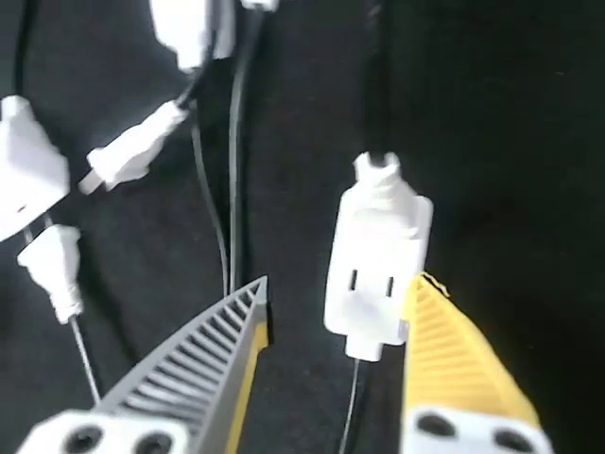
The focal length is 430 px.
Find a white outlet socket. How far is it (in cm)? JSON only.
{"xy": [375, 256], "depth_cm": 15.1}
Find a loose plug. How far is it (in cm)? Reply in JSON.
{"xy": [132, 152], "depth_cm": 17.4}
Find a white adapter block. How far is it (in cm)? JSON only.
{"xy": [28, 184], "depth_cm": 18.3}
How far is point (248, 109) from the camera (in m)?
0.17
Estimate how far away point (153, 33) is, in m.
0.19
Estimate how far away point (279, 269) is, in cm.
16.7
